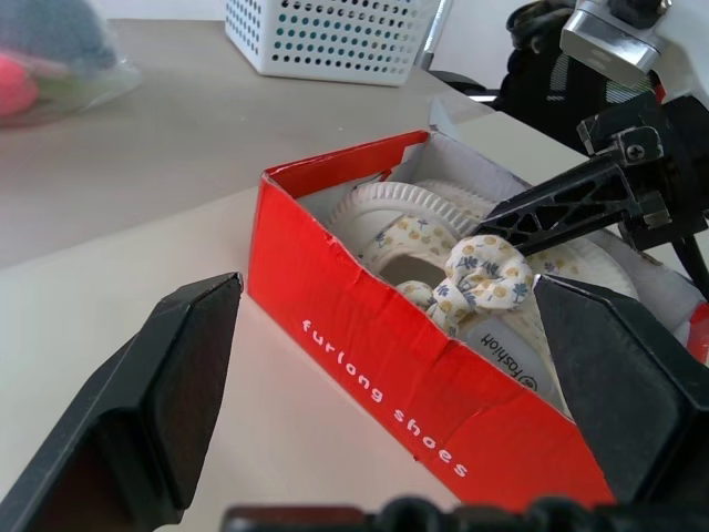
sensor-to-spot at pixel column 30, row 481 distance:
5.4 cm.
lens-to-spot at pixel column 671, row 275 distance:
23.0 cm.
the spot at pixel column 144, row 426 depth estimate:
6.0 cm.
the spot at pixel column 681, row 100 to the spot at pixel column 309, row 243 straight line:
15.8 cm.
sensor-to-spot at pixel column 309, row 243 distance:
18.4 cm.
the spot at pixel column 346, row 411 depth estimate:
19.0 cm.
